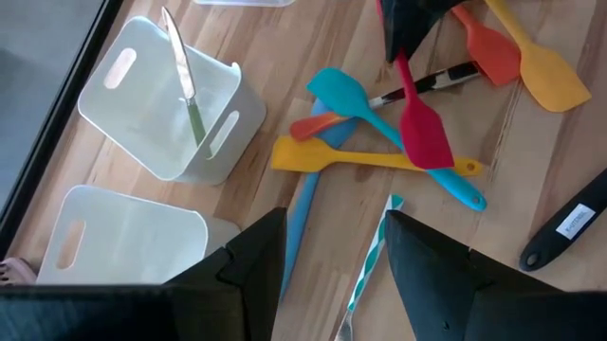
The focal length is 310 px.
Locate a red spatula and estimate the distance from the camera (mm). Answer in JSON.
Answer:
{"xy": [424, 137], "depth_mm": 262}

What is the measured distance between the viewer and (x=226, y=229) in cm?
32.4

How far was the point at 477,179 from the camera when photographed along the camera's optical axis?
290 mm

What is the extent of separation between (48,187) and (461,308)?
0.587m

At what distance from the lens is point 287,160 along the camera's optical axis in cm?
33.1

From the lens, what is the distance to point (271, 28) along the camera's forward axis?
401 millimetres

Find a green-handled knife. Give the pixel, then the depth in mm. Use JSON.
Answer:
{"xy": [185, 80], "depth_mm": 369}

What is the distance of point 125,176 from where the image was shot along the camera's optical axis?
0.424m

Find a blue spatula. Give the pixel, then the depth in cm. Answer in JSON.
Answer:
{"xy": [353, 95], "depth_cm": 31.5}

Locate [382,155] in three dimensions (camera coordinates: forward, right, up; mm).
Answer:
(311, 78, 18)

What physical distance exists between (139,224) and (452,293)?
41.4 cm

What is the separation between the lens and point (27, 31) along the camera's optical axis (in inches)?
79.33

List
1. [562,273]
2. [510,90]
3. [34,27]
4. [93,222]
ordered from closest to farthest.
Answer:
[562,273] → [510,90] → [93,222] → [34,27]

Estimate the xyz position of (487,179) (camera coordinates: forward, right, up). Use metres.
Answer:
(0.288, 0.171, -0.006)

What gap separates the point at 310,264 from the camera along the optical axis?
321mm

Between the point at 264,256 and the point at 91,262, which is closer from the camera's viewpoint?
the point at 264,256

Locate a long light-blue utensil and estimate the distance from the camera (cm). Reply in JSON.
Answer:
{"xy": [296, 227], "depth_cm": 32.6}

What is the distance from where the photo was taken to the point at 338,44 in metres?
0.366

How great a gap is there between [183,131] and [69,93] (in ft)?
0.766

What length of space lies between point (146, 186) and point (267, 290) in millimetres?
385

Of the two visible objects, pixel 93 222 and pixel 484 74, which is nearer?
pixel 484 74
